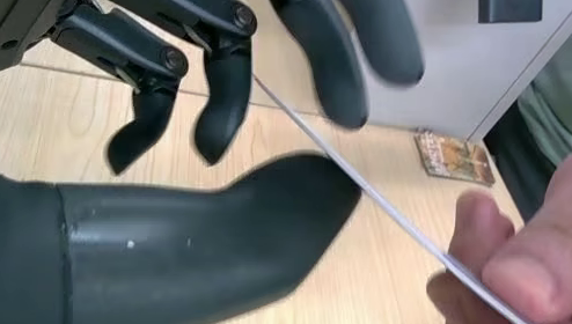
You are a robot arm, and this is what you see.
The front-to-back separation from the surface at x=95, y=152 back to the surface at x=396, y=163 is 0.088 m.
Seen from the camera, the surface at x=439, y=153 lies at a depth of 0.474 m.
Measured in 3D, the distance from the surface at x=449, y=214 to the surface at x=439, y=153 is 0.071 m.
